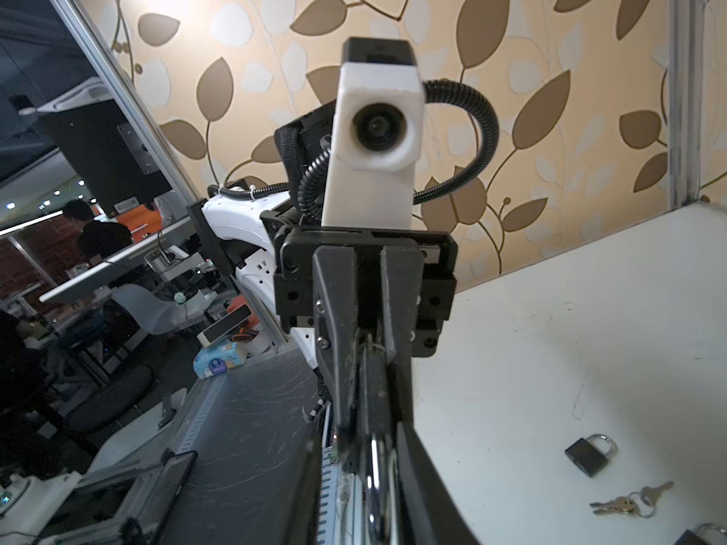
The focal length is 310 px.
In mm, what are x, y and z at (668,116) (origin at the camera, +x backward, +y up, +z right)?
(-642, 309, 640)

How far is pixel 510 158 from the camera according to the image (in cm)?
67.7

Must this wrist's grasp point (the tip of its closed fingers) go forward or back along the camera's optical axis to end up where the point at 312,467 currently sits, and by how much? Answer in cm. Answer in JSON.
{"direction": "back", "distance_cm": 2.0}

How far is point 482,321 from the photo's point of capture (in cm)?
63.2

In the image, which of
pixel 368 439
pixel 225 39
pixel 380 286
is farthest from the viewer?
pixel 225 39

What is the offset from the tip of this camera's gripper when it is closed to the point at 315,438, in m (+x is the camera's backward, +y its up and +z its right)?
(0.010, 0.005, -0.011)

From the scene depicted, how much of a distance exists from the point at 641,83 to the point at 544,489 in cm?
73.7

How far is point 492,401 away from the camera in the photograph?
19.04 inches

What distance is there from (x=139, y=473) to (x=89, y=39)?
0.833 metres

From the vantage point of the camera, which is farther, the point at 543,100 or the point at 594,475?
the point at 543,100

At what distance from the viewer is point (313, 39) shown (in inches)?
22.96

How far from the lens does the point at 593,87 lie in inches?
24.42

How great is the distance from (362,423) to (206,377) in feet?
3.095

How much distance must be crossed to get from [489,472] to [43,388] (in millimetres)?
2809

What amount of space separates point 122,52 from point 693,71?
1111mm

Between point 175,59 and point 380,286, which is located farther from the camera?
point 175,59

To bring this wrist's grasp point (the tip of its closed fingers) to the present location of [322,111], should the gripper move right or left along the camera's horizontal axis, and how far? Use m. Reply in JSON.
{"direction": "left", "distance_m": 0.024}

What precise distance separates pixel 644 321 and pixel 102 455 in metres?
1.690

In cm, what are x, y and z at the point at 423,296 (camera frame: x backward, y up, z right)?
(-18.1, -1.3, 3.5)

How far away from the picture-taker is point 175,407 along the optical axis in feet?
4.065

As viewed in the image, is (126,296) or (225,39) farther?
(126,296)

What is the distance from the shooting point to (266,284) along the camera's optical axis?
47.2cm

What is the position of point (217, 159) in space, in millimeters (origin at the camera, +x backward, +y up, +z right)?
(-679, 241, -330)

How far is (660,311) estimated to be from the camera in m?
0.489

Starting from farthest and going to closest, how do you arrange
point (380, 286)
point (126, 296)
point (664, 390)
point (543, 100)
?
point (126, 296), point (543, 100), point (664, 390), point (380, 286)

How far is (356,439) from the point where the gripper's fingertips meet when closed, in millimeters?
7

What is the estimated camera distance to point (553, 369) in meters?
0.485
